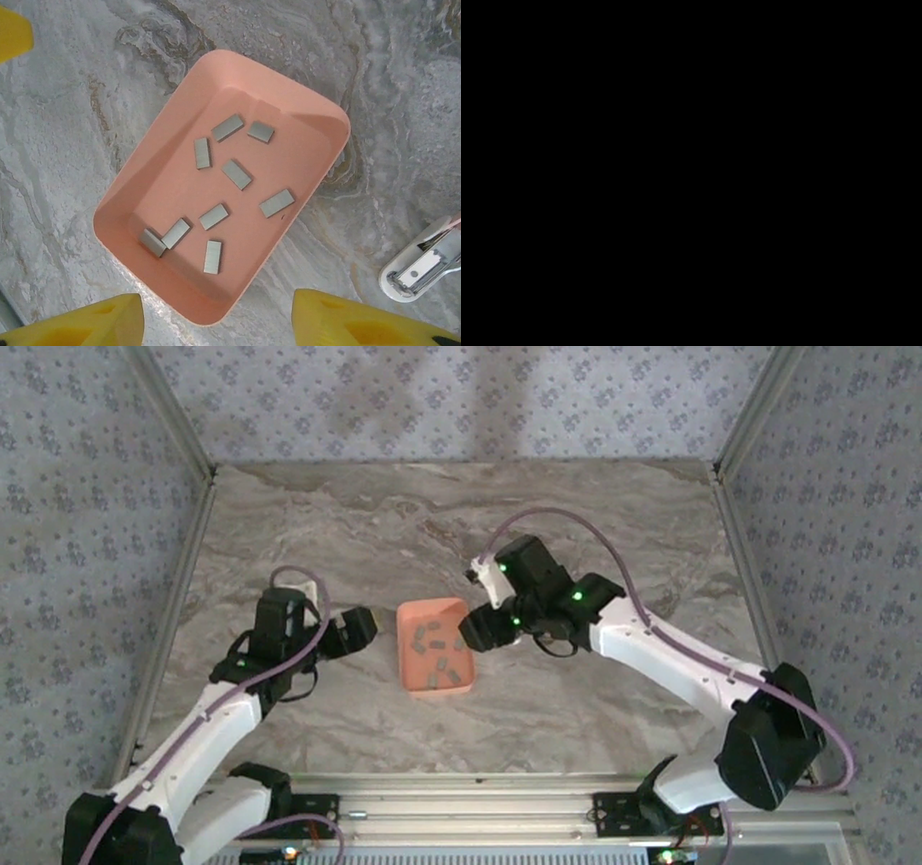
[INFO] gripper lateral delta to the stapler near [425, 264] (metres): right: 0.140
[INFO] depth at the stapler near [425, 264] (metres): 0.203
